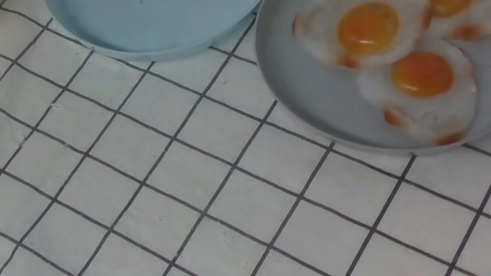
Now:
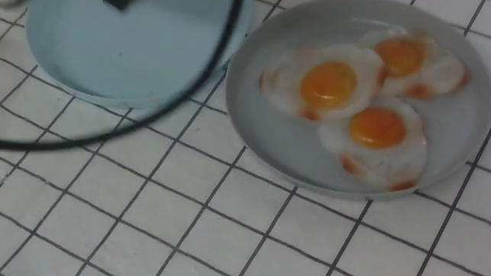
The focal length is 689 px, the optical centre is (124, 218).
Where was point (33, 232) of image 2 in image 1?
[54, 199]
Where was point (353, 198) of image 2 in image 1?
[395, 154]
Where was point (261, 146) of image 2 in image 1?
[294, 99]
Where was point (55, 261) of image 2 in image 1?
[78, 229]
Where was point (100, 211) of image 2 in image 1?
[124, 175]
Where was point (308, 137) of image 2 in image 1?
[346, 87]
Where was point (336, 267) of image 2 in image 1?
[376, 229]
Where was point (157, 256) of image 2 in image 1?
[185, 222]
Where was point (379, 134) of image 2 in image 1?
[424, 81]
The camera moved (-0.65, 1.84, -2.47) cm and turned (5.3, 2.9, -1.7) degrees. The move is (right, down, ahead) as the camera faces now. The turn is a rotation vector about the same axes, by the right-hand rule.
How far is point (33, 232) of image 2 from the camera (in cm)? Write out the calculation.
Match in image 1: (54, 199)
Lens distortion: small
Without the rotation = (54, 199) rotated by (-5.3, -2.9, 1.7) degrees = (18, 260)
Shift in y = 260 − 232 = 28 px
Pixels from centre = 260 − 218 = 42 px
Depth = (focal length × move down − pixels from centre × move ahead) ÷ shift = (689 × 1.84 − 42 × (-2.47)) ÷ 28 = (1267.76 − (-103.74)) ÷ 28 = 1371.5 ÷ 28 = 49.0 cm
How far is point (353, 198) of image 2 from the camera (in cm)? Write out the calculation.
Match in image 1: (395, 154)
Lens distortion: small
Without the rotation = (395, 154) rotated by (-5.3, -2.9, 1.7) degrees = (355, 226)
Shift in y = 226 − 198 = 28 px
Pixels from centre = 226 − 218 = 8 px
Depth = (focal length × move down − pixels from centre × move ahead) ÷ shift = (689 × 1.84 − 8 × (-2.47)) ÷ 28 = (1267.76 − (-19.76)) ÷ 28 = 1287.52 ÷ 28 = 46.0 cm
